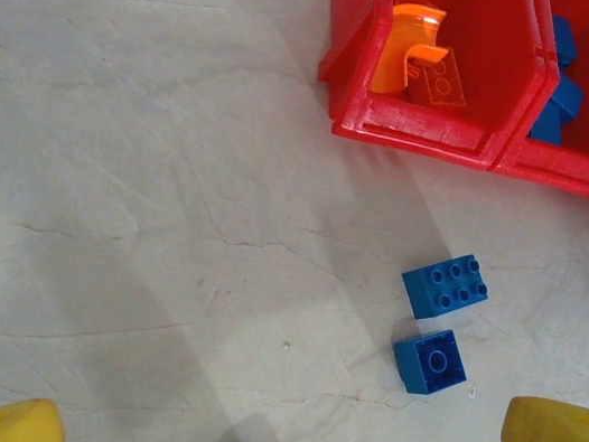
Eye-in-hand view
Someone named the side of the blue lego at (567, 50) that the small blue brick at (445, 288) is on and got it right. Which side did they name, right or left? Left.
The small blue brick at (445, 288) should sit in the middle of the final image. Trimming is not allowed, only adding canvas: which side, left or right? Right.
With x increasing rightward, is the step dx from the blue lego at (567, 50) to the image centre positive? No.
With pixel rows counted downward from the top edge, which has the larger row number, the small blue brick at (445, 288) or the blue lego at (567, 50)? The small blue brick.
